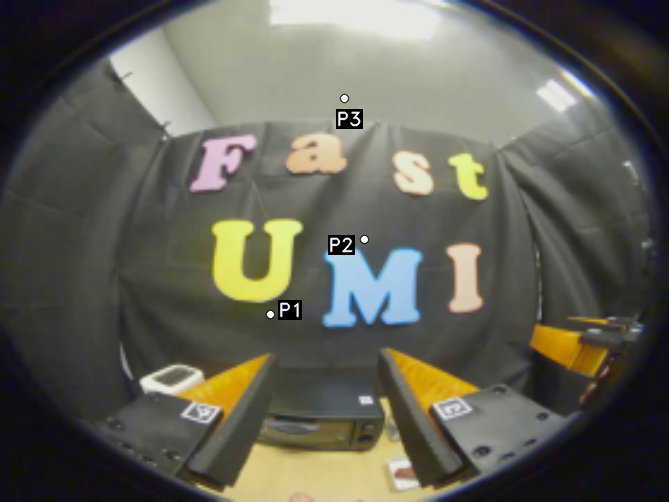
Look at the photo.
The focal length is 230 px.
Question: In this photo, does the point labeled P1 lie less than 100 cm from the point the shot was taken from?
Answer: Yes.

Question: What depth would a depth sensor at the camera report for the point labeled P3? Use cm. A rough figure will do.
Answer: Roughly 164 cm.

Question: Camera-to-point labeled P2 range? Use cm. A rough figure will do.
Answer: Roughly 82 cm.

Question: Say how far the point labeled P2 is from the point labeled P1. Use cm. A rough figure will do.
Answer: Roughly 46 cm.

